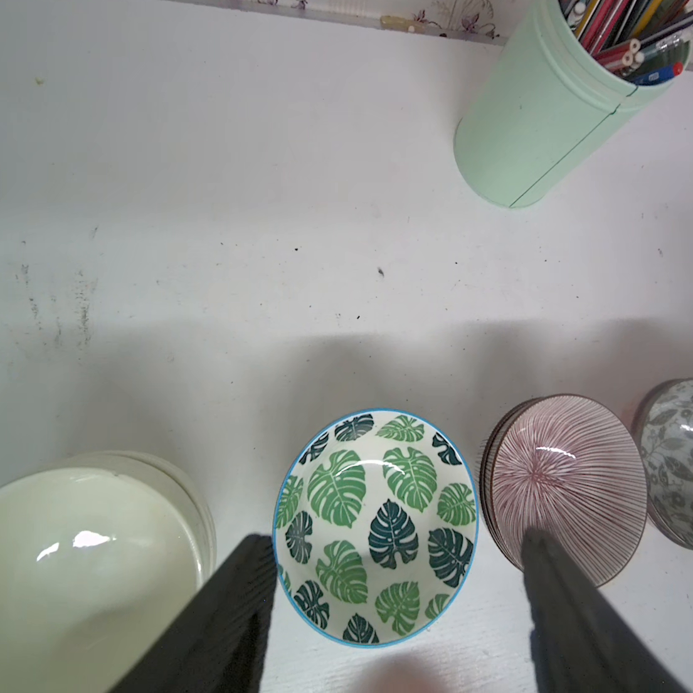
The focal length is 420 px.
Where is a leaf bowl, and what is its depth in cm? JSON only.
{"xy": [372, 483], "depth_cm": 29.3}
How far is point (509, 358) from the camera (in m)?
0.36
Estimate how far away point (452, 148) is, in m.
0.40
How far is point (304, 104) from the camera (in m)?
0.37
